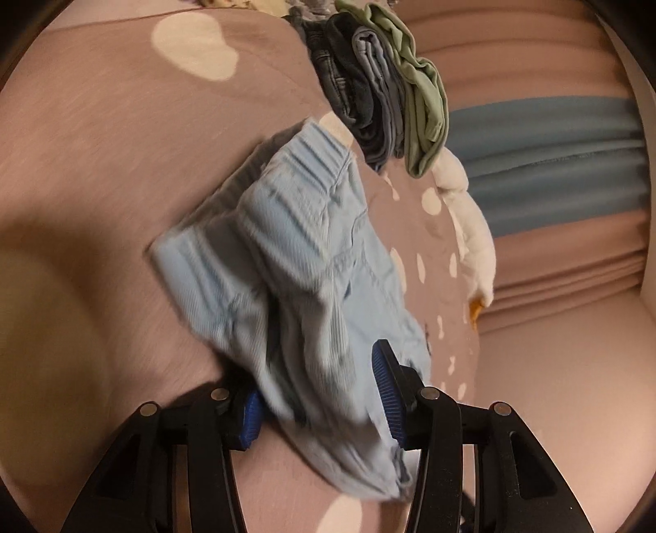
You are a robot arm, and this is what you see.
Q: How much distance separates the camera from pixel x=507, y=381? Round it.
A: 112 centimetres or so.
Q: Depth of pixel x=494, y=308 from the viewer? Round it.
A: Somewhere near 144 centimetres.
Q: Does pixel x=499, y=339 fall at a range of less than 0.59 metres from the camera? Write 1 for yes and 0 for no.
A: 0
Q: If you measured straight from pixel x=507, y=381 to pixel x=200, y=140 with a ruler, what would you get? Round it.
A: It's about 166 centimetres.
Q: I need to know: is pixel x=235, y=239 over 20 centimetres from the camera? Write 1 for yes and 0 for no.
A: 0
